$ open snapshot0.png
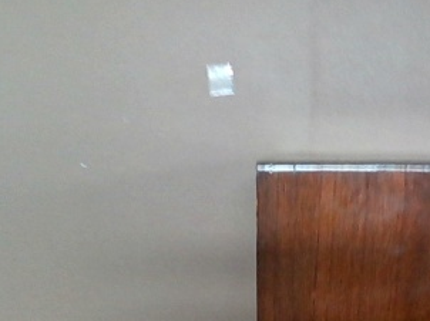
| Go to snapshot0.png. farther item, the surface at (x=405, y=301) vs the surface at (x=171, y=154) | the surface at (x=171, y=154) |
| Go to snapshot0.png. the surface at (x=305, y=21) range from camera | 22 inches |
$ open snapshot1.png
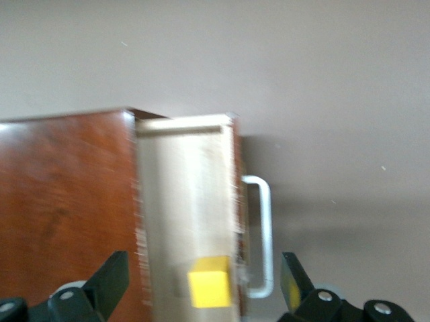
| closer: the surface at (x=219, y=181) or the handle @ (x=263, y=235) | the surface at (x=219, y=181) |
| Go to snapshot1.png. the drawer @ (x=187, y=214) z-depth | 15 inches |
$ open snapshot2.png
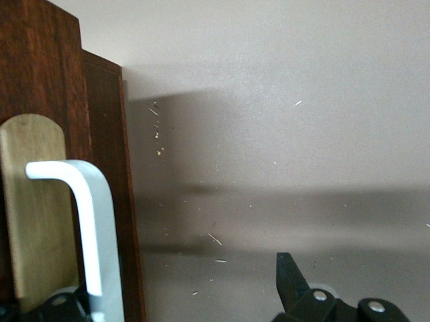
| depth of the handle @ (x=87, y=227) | 4 inches |
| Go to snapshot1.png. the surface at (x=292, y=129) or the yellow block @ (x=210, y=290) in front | the yellow block @ (x=210, y=290) |
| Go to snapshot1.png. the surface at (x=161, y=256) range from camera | 14 inches |
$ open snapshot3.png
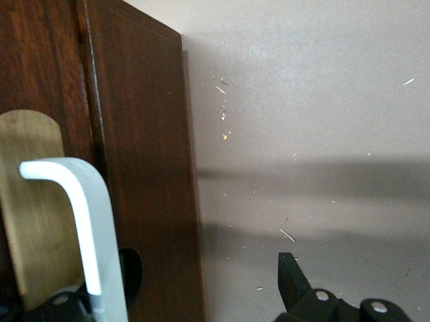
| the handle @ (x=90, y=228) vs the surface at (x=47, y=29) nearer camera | the handle @ (x=90, y=228) |
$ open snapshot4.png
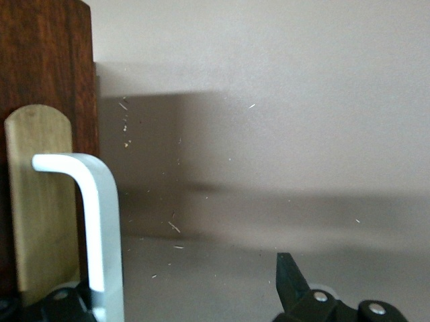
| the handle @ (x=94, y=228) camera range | 4 inches |
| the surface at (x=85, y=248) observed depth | 6 inches |
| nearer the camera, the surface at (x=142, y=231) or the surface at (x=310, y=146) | the surface at (x=310, y=146) |
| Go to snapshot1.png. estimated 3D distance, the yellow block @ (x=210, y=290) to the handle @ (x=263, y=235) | 7 inches |
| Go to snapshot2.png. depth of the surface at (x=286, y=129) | 9 inches |
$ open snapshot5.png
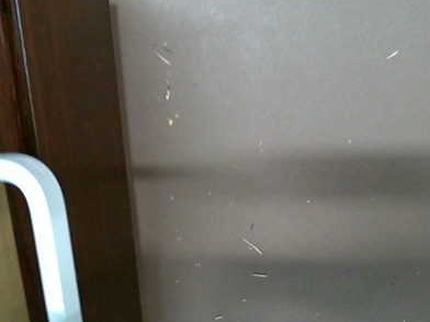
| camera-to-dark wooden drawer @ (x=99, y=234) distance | 10 inches |
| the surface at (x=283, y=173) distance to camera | 12 inches |
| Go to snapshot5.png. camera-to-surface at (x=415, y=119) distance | 11 inches |
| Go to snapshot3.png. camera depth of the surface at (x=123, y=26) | 7 inches |
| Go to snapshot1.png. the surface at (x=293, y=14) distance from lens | 18 inches |
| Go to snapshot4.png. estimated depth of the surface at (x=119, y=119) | 12 inches |
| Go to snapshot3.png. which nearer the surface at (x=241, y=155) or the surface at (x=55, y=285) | the surface at (x=55, y=285) |
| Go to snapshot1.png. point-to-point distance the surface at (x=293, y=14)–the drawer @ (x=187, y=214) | 15 inches |
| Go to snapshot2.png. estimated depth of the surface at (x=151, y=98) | 11 inches |
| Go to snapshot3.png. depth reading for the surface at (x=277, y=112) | 9 inches |
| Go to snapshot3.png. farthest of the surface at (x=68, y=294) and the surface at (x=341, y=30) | the surface at (x=341, y=30) |
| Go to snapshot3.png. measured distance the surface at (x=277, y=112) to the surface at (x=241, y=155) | 2 inches |
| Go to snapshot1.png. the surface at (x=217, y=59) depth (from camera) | 19 inches |
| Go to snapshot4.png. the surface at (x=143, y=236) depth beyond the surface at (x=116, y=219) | 7 inches |
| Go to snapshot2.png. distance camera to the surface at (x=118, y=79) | 11 inches |
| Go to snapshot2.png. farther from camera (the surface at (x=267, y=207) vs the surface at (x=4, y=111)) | the surface at (x=267, y=207) |
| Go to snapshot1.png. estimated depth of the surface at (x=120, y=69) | 20 inches |
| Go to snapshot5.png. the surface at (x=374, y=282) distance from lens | 12 inches |
